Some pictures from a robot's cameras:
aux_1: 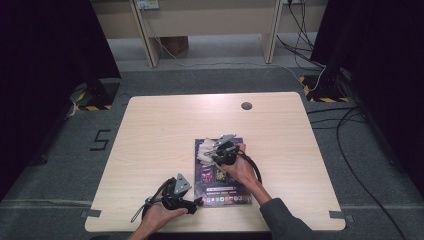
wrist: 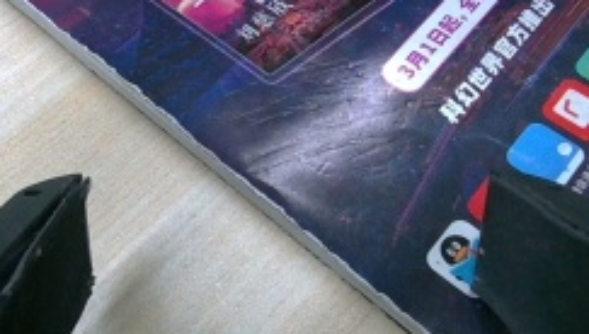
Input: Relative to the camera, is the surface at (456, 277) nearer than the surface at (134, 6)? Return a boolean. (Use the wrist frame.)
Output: True
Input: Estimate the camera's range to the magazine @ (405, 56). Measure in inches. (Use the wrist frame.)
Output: 5.0 inches.
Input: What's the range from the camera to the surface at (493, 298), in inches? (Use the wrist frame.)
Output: 3.5 inches.
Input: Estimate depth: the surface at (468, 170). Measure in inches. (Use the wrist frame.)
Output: 4.5 inches.
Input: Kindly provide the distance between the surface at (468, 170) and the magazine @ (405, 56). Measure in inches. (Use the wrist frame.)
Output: 1.2 inches.
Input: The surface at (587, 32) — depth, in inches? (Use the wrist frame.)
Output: 5.1 inches.
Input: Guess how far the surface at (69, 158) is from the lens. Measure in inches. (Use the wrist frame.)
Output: 4.8 inches.
